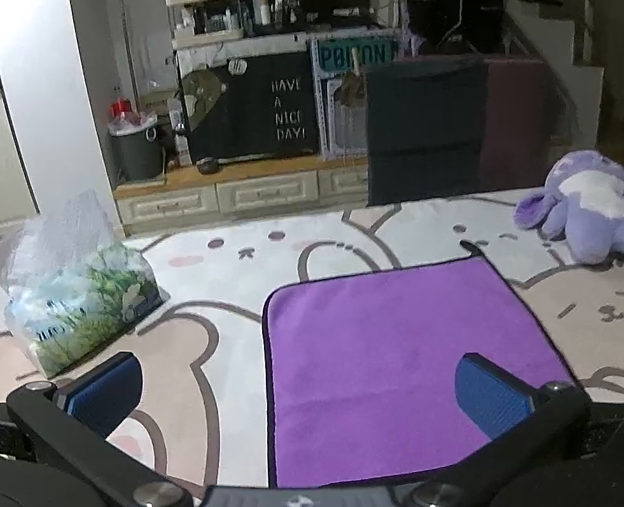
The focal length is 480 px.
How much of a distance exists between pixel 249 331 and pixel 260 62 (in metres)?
1.748

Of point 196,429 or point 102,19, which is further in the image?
point 102,19

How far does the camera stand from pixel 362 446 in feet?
1.192

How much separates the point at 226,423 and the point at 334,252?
0.288m

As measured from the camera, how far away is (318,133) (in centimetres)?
216.7

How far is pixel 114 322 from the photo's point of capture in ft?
1.611

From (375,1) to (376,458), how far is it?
7.454 feet

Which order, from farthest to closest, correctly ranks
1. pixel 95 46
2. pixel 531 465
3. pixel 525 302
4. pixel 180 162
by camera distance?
pixel 180 162, pixel 95 46, pixel 525 302, pixel 531 465

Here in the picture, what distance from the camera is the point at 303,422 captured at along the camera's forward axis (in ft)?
1.271

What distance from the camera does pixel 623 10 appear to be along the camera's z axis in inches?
86.38

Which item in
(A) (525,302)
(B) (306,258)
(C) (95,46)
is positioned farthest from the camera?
(C) (95,46)

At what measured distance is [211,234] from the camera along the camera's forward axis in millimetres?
685

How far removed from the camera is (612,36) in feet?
7.489

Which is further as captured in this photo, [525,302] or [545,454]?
[525,302]

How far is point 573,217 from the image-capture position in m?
0.557

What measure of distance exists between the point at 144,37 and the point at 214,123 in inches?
25.85

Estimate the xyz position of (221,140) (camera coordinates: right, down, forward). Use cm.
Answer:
(-42.0, -52.8, 214.8)

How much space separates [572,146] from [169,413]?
2547 mm

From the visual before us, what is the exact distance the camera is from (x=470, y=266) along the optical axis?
56.0 centimetres

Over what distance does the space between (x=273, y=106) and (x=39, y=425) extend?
83.99 inches

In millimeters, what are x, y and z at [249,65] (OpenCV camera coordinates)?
(-273, -834, 1979)

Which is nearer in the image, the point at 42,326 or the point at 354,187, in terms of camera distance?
the point at 42,326

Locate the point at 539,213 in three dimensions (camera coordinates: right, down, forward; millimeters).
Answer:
(326, -56, 622)
